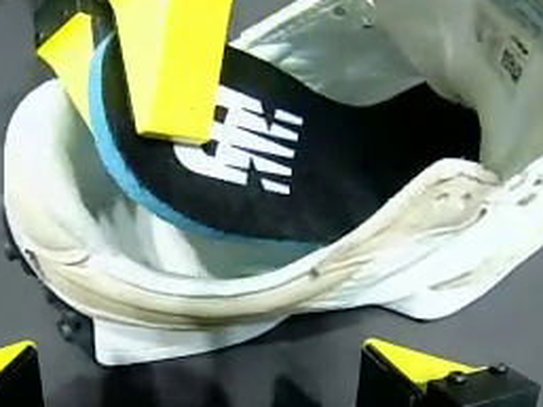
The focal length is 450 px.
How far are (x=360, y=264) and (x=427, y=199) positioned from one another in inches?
1.03

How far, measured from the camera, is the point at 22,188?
97 millimetres

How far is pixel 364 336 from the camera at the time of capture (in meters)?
0.20

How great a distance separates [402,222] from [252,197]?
1.55 inches

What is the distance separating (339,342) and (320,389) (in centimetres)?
2.3

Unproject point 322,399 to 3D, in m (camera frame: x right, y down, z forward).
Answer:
(0.025, 0.088, 0.189)

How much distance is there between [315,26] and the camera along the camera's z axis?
0.14 metres

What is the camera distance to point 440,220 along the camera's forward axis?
4.78 inches

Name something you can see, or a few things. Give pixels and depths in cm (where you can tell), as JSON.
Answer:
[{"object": "black insole", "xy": [246, 154]}, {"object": "tongue", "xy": [489, 1], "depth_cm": 10.5}]

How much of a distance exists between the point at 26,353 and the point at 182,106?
0.236ft

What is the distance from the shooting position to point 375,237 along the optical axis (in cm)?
11.3

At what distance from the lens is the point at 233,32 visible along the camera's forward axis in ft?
0.90

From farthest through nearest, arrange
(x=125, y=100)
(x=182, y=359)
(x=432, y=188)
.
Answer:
(x=182, y=359) → (x=432, y=188) → (x=125, y=100)

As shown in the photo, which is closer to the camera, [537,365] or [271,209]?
[271,209]

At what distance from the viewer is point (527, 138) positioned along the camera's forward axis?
11.6 cm

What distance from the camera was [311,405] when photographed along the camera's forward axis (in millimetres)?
187

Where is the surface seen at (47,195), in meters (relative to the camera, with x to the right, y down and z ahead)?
(-0.053, -0.002, 0.097)

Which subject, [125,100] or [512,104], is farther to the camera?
[512,104]
